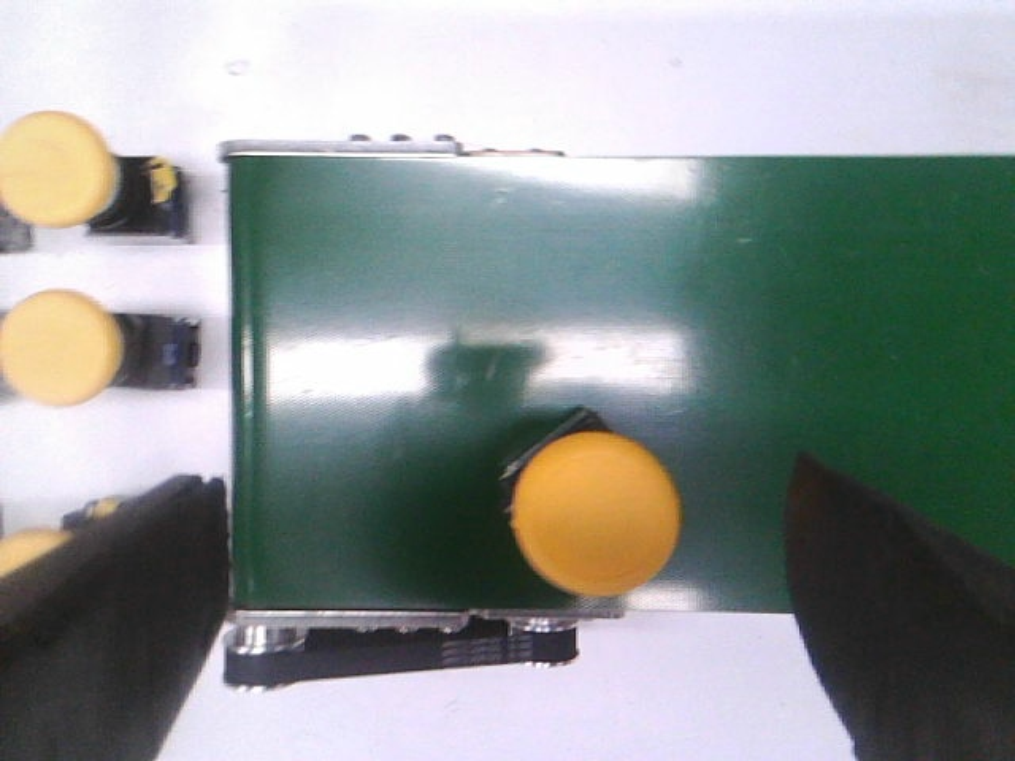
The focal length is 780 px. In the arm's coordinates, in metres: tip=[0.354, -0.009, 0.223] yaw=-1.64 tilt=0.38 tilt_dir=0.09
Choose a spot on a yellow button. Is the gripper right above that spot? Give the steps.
Yellow button: at (597, 503)
Spot straight below the gripper: (515, 505)
Error right in the picture ≈ 0.017 m
Error up in the picture ≈ 0.002 m
Picture right, in the arm's axes = (cos(yaw), sin(yaw)) = (cos(-1.64), sin(-1.64)) = (-0.069, -0.998)
Picture up, in the arm's axes = (-sin(yaw), cos(yaw)) = (0.998, -0.069)
Move = error right × picture right + error up × picture up = 0.017 × (-0.069, -0.998) + 0.002 × (0.998, -0.069) = (0.001, -0.017) m
New position = tip + move = (0.354, -0.009) + (0.001, -0.017) = (0.355, -0.026) m
Length of the move = √(0.001² + (-0.017)²) = 0.017 m
Lined up (within 0.02 m)? 0.017 < 0.02, so yes
